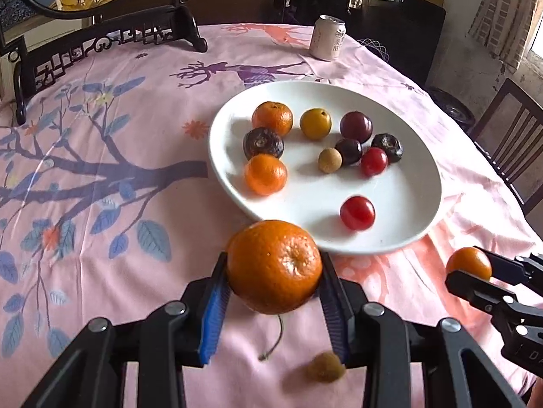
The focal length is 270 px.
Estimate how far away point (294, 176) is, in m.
0.263
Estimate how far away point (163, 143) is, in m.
0.272
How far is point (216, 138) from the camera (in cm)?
24.9
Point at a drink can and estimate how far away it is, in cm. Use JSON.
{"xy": [329, 30], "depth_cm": 44.6}
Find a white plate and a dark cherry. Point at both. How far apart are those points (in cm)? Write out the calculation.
White plate: pixel (403, 194), depth ≈ 26.9 cm
Dark cherry: pixel (348, 147), depth ≈ 27.1 cm
Offset across the image ≈ 8.1 cm
Depth offset = 27.1 − 26.9 = 0.2 cm
Total distance = √(offset across the image² + depth offset²) = √(8.1² + 0.2²) = 8.1 cm
